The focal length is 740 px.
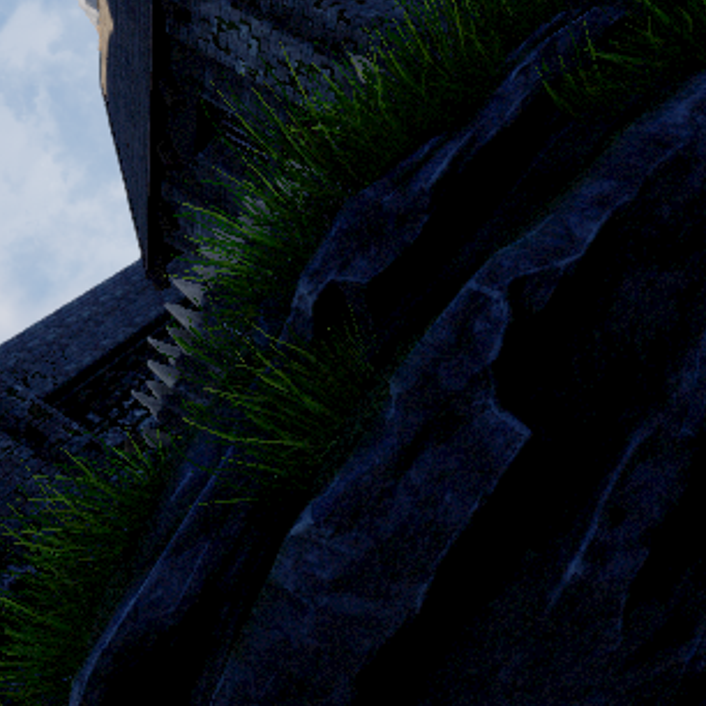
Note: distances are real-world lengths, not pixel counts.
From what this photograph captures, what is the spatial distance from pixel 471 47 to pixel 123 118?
481 inches

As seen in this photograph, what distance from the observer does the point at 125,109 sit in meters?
14.9

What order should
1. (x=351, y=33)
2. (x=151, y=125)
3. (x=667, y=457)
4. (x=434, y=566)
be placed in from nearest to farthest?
1. (x=434, y=566)
2. (x=667, y=457)
3. (x=351, y=33)
4. (x=151, y=125)

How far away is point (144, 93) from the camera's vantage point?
13377 mm

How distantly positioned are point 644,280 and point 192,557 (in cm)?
266

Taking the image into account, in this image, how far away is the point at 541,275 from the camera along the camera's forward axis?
9.83ft

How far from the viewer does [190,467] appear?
165 inches

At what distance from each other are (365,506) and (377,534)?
0.38 ft

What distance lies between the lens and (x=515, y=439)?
2.81 m

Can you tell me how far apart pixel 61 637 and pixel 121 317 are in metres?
22.4

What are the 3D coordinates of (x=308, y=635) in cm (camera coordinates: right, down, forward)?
(-18, 121, 313)

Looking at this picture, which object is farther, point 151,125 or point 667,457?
point 151,125

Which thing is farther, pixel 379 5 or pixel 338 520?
pixel 379 5

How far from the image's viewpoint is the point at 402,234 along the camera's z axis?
4.11 meters

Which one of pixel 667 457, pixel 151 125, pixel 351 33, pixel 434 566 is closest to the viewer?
pixel 434 566

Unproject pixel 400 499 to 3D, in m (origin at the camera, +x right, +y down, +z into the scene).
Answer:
(0.20, 0.58, 2.89)

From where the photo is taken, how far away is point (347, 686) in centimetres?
307

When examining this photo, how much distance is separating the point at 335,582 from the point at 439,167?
232 centimetres

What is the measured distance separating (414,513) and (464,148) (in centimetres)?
222

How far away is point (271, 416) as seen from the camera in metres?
4.15

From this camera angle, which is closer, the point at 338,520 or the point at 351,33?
the point at 338,520

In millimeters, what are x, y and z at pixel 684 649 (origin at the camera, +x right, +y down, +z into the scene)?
(1450, 1297, 3059)

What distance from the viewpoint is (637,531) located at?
9.87 ft
